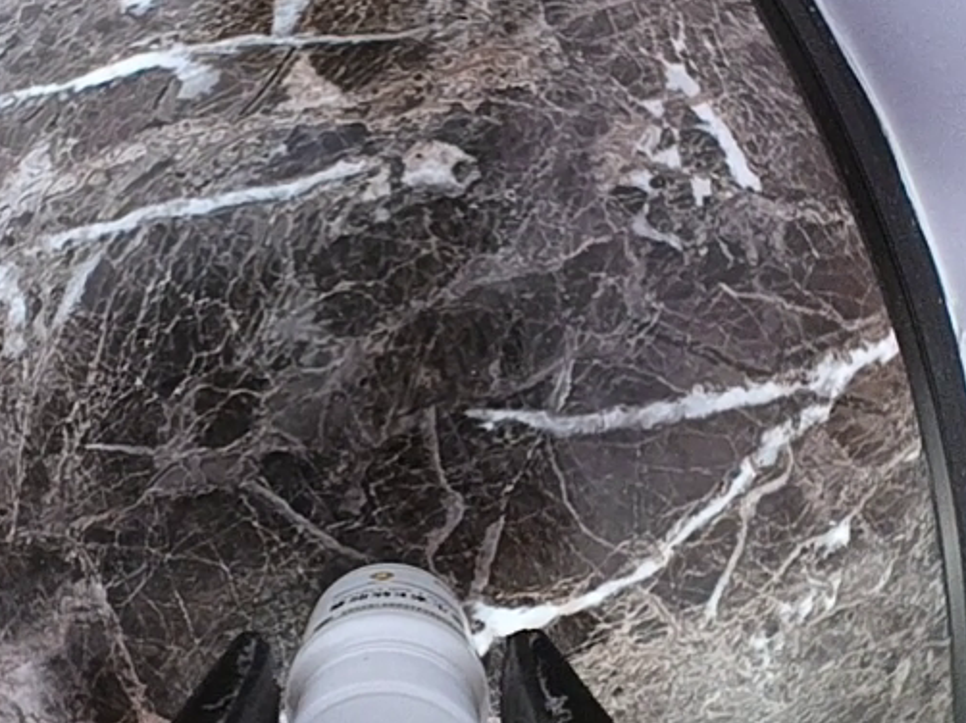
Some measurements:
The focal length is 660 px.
Distance, please: fingertips to the small bottle at (387, 681). Use cm. 1.3 centimetres.
